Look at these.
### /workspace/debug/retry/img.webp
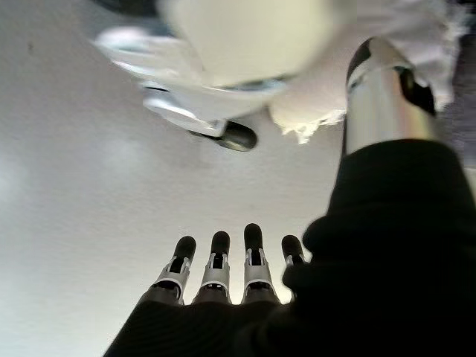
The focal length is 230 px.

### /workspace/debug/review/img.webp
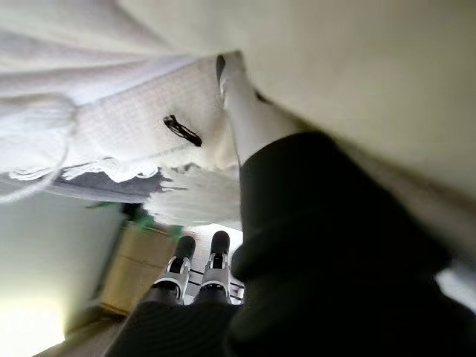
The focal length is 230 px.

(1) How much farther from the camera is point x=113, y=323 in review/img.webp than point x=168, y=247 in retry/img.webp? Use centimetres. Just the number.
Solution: 59
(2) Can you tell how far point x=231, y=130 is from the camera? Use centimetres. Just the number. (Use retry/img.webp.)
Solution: 53
